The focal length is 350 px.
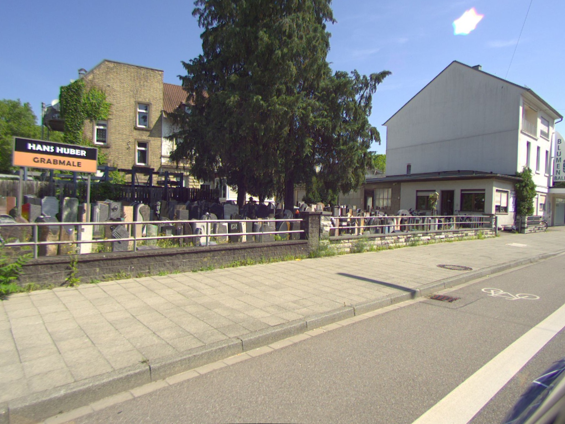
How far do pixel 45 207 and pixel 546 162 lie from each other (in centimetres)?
3753

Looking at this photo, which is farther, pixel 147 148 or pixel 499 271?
pixel 147 148

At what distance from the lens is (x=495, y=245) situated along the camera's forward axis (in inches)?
555

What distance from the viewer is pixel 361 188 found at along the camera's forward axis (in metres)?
32.9

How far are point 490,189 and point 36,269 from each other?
25.2m

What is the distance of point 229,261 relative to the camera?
7.21m

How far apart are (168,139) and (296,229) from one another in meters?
11.6

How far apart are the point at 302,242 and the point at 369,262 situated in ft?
5.59

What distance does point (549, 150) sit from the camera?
108ft

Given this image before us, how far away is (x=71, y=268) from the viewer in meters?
5.21

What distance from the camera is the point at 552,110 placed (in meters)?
32.1

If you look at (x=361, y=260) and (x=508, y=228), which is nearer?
(x=361, y=260)

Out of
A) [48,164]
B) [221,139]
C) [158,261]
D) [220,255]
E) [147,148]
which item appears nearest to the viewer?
[158,261]

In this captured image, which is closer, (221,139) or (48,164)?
(48,164)

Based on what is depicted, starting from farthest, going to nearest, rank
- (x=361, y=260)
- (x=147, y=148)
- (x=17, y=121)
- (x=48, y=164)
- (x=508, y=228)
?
(x=17, y=121), (x=147, y=148), (x=508, y=228), (x=48, y=164), (x=361, y=260)

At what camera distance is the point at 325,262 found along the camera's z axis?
8393 mm

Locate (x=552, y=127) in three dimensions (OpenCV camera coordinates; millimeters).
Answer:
(24351, -7365, 33095)

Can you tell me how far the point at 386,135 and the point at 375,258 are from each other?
30654mm

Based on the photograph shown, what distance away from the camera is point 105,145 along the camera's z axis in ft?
89.6

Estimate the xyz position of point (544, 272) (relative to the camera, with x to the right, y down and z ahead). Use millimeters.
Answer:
(6377, 1422, 8968)

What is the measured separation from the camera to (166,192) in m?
20.0

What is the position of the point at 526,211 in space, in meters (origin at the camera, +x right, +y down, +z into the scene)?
(17.90, -0.03, 26.91)

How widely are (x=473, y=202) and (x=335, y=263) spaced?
19855 mm
